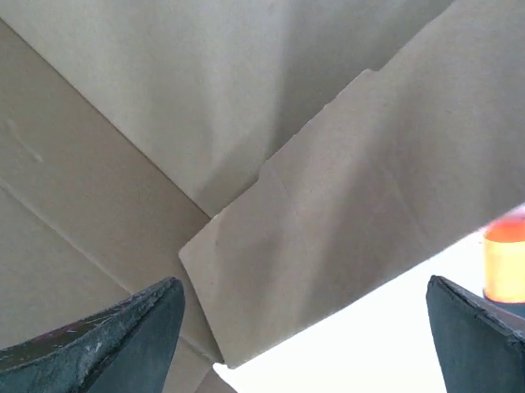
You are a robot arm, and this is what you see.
the marker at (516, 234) L-R distance from jaws (cm): right: 9.0
remaining stroke from fingertips to the marker (cm): 2.9
